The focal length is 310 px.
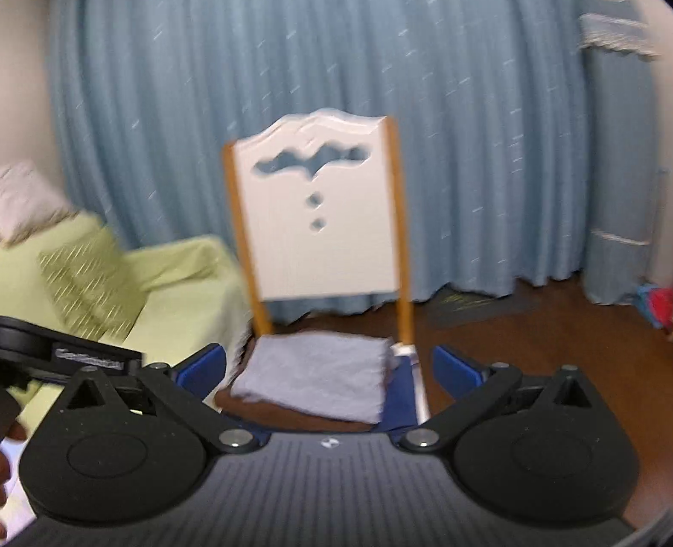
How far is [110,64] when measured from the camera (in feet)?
3.10

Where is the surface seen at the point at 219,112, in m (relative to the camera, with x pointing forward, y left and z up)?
(1.171, 0.507, 0.695)

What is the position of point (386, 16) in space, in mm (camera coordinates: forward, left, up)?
(1011, -225, 1106)

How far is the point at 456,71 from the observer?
1.16m

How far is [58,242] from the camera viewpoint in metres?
0.85

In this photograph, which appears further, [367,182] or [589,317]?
[589,317]

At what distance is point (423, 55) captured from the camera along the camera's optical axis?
1.12 metres

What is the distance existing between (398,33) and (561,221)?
4.333ft

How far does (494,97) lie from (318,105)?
82.6 centimetres

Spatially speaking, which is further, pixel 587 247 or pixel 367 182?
pixel 587 247

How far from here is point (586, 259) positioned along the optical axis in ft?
4.74

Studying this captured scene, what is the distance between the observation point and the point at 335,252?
696 millimetres

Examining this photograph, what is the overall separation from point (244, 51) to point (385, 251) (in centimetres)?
106.2

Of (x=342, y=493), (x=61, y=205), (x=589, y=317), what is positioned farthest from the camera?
(x=589, y=317)

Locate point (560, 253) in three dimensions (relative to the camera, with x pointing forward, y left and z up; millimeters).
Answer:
(1530, -1343, 114)

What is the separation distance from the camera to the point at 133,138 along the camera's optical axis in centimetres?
116.9

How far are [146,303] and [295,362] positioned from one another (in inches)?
35.56

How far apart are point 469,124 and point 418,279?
2.692ft

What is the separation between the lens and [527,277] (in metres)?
1.64

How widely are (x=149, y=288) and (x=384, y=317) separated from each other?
3.823 feet

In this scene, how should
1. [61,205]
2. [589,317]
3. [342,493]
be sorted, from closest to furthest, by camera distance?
1. [342,493]
2. [61,205]
3. [589,317]

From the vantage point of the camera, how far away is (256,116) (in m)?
1.18

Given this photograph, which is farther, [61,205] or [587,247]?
[587,247]
